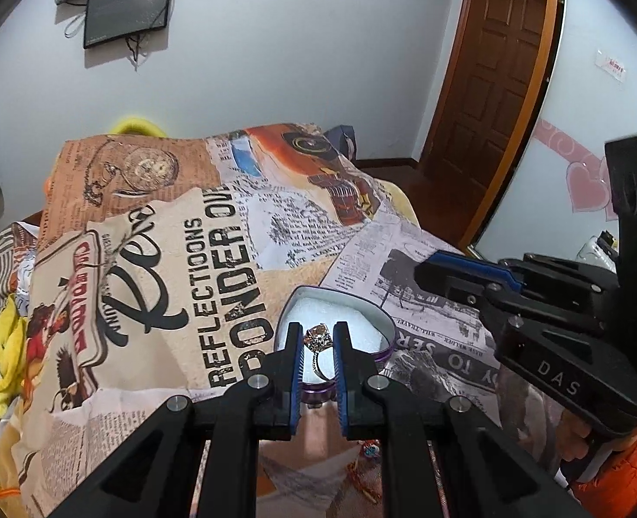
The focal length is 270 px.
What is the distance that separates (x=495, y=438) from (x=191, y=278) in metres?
0.284

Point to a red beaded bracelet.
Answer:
(362, 474)

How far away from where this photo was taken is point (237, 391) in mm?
73

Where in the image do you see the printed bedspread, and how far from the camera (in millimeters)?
(167,253), 272 millimeters

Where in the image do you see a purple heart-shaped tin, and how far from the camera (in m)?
(373, 316), 0.228 m

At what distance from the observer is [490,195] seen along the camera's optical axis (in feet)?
3.384

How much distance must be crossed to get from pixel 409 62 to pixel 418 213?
1.127m

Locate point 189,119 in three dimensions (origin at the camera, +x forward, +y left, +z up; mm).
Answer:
(1096, 651, 704)

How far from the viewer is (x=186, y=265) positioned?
0.270m

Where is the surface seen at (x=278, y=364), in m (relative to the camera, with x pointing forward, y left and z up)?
(0.090, 0.014, -0.038)

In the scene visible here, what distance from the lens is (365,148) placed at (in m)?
1.847

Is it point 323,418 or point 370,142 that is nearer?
point 323,418

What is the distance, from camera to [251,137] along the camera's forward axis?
2.201 feet

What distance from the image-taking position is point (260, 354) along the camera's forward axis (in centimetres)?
21.9

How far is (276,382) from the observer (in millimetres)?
81

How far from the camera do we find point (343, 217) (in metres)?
0.419

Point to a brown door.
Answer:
[488, 93]

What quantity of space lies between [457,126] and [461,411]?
215.4 centimetres

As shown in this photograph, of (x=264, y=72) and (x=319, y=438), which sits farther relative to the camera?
(x=264, y=72)

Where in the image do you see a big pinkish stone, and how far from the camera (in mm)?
(318, 337), 154 mm

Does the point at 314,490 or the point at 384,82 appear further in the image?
the point at 384,82

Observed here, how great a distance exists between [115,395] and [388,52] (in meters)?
1.982
